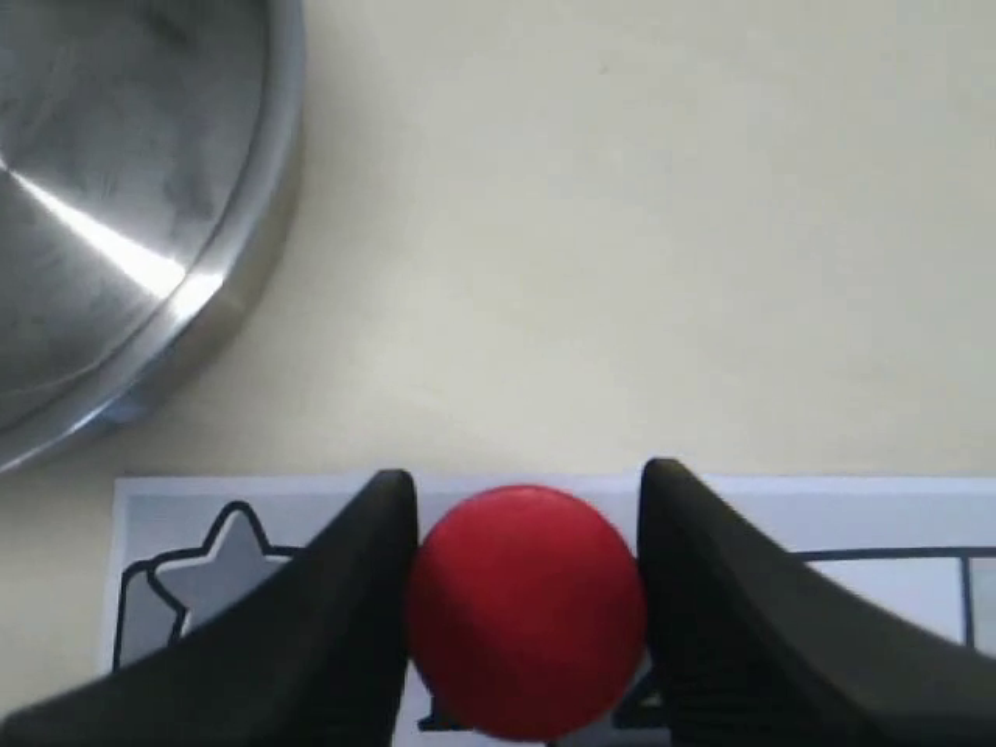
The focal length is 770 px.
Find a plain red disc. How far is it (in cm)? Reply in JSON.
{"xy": [526, 607], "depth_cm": 10.0}
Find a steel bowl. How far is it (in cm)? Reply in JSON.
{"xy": [150, 112], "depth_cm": 20.7}
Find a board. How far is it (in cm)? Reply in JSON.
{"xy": [908, 543], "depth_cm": 17.5}
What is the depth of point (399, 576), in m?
0.103
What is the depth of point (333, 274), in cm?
19.7
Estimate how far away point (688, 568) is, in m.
0.091
